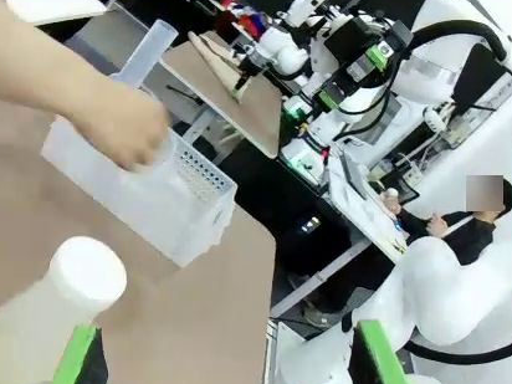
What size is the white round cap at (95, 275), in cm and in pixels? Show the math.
Real size ≈ 5.0 cm
Opposite edges: (55, 255), (123, 289)
Size in pixels = √((123 − 55)² + (289 − 255)²) = 76 px
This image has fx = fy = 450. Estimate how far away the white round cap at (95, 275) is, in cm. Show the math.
Depth = focal length × real size ÷ size in pixels = 450 × 5.0 ÷ 76 = 29.6 cm
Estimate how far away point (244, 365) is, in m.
0.587
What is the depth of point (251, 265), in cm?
78.3
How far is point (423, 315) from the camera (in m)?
0.669
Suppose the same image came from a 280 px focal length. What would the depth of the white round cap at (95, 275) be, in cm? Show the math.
Depth = focal length × real size ÷ size in pixels = 280 × 5.0 ÷ 76 = 18.4 cm
